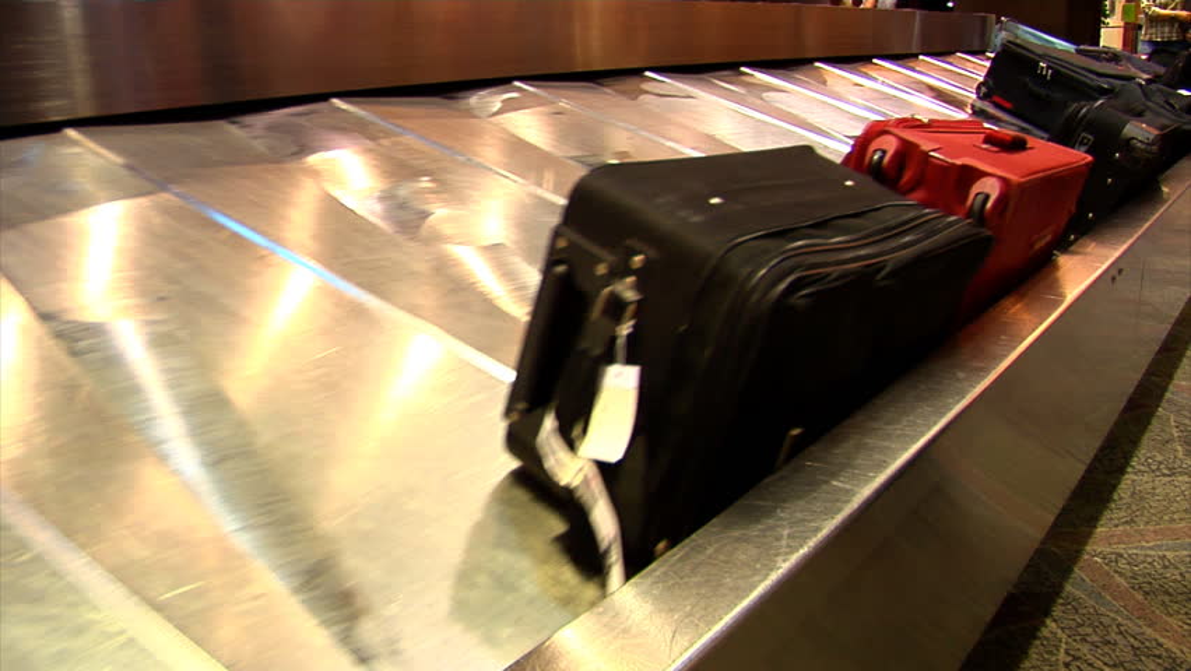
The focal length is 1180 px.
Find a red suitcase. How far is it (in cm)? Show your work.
Position in the image: (980, 188)
Opposite edges: (865, 129), (1061, 229)
Size in pixels = √((1061 − 865)² + (229 − 129)²) = 220 px
Actual size ≈ 40.6 cm
Distance = focal length × actual size ÷ size in pixels = 1180 × 40.6 ÷ 220 = 217.8 cm
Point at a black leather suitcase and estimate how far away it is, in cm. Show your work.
Position in the image: (722, 327)
Opposite edges: (516, 453), (919, 206)
Size in pixels = √((919 − 516)² + (453 − 206)²) = 473 px
Actual size ≈ 58.8 cm
Distance = focal length × actual size ÷ size in pixels = 1180 × 58.8 ÷ 473 = 146.7 cm
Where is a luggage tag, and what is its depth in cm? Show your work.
Position in the image: (614, 406)
Opposite edges: (601, 460), (632, 319)
Size in pixels = √((632 − 601)² + (460 − 319)²) = 144 px
Actual size ≈ 17.5 cm
Distance = focal length × actual size ÷ size in pixels = 1180 × 17.5 ÷ 144 = 143.4 cm
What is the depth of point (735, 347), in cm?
136.3
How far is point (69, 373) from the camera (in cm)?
168.3
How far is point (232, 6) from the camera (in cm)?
278.8
